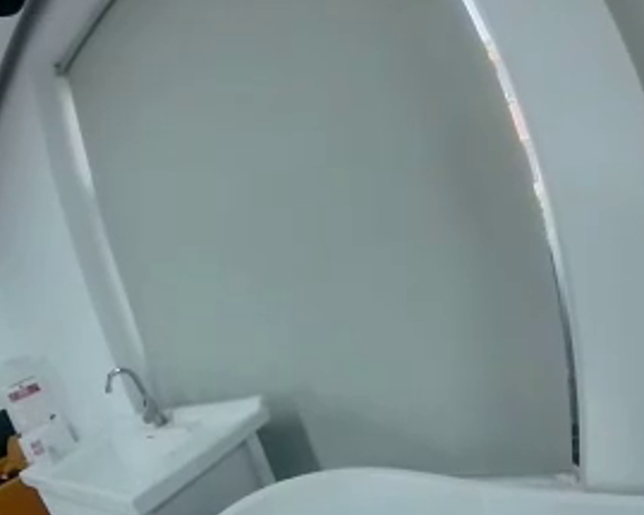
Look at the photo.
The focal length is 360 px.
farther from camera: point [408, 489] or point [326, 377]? Point [326, 377]
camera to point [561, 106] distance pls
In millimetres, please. 620 millimeters
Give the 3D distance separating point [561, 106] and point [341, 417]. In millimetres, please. 981 millimeters
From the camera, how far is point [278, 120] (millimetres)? 1117 millimeters
